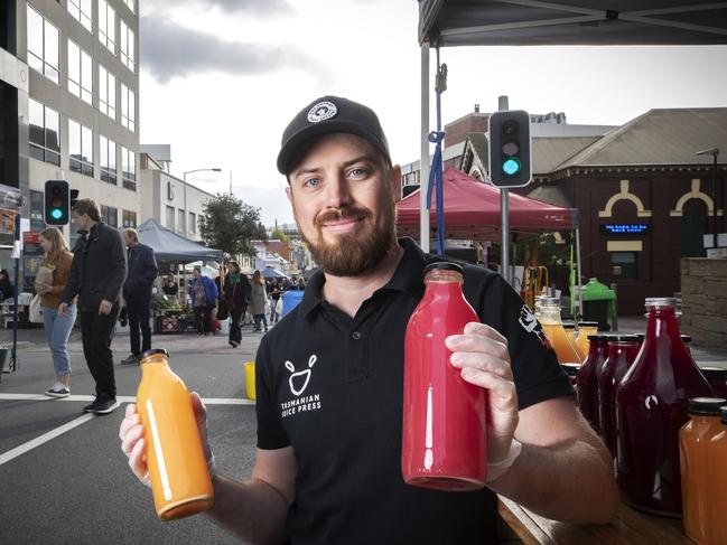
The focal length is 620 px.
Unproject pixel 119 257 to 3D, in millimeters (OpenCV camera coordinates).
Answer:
(-2699, -161, 6828)

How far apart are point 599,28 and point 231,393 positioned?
5.89 m

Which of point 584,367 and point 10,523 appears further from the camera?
point 10,523

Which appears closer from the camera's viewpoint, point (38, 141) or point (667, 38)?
point (667, 38)

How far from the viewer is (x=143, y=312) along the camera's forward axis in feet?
34.8

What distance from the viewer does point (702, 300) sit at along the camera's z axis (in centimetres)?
1150

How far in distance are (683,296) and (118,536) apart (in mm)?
11285

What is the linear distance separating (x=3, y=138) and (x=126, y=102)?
11.9 metres

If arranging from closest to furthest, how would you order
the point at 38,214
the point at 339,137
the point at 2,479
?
1. the point at 339,137
2. the point at 2,479
3. the point at 38,214

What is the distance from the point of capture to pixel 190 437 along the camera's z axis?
54.7 inches

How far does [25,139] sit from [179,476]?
25.5m

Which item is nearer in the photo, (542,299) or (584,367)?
(584,367)

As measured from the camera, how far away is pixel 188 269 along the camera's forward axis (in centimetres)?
3659

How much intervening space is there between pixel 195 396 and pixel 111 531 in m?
2.79

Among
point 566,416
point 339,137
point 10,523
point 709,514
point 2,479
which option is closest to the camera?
point 709,514

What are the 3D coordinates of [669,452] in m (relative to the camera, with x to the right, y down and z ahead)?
(0.70, 0.41, 1.41)

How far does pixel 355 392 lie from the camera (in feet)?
5.48

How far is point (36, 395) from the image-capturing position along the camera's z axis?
7652 millimetres

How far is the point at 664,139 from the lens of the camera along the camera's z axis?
105ft

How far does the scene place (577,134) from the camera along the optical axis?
174 ft

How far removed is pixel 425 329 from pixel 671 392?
0.69 meters

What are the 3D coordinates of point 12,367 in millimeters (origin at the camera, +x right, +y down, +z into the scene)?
(-5440, 1477, 9586)

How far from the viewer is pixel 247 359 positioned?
1127 cm
